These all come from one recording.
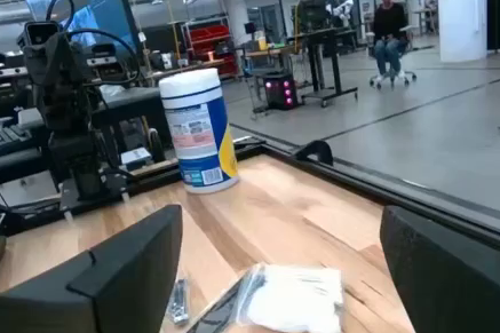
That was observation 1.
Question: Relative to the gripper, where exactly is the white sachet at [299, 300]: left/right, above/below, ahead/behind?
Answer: 1.4 in right; 7.2 in down; 6.8 in forward

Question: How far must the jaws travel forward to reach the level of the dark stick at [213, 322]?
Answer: 7.3 in

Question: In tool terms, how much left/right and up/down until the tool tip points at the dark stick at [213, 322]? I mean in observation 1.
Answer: 1.8 in left; 8.7 in down

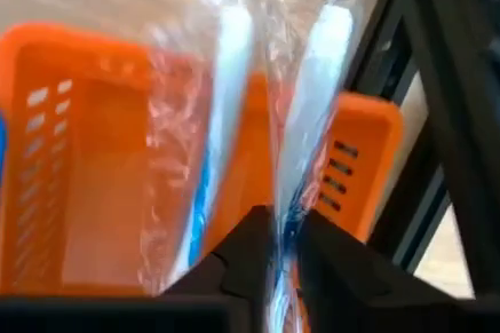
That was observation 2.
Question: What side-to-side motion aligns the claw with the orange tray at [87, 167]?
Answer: 2.9 in left

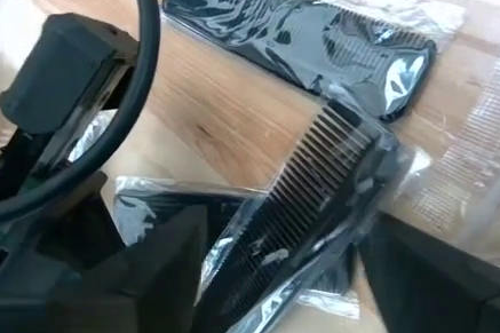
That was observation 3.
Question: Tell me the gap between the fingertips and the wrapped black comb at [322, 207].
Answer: 0.5 in

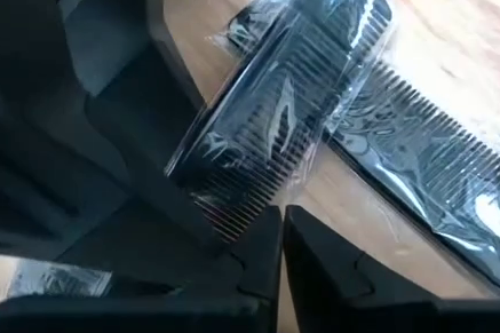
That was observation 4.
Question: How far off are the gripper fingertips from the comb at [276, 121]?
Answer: 1.3 in

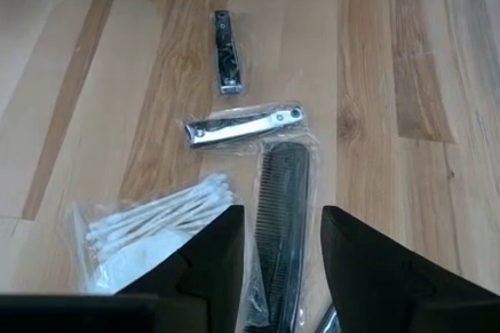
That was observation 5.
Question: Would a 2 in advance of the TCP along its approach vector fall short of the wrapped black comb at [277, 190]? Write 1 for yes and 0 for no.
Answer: 1

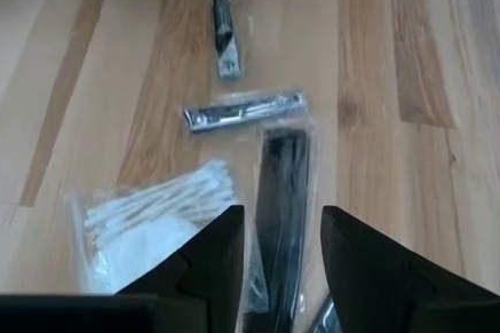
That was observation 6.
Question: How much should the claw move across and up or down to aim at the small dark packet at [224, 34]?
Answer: 1.1 in left; 1.7 in up

